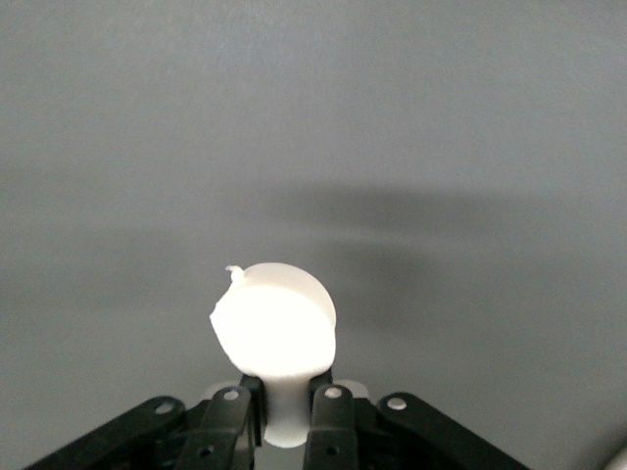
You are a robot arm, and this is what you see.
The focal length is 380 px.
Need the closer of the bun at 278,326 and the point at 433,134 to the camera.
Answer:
the bun at 278,326
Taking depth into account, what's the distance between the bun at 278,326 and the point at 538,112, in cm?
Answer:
26.6 centimeters
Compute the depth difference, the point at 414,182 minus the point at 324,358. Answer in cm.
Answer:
16.5 centimeters
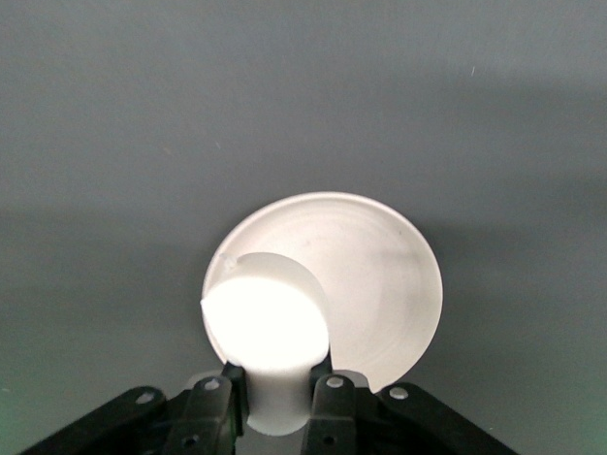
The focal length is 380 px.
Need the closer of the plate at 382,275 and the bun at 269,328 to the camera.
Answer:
the bun
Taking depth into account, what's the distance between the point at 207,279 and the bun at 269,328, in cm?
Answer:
18.9 centimeters
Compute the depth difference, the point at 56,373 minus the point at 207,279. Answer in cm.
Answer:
4.7 centimeters
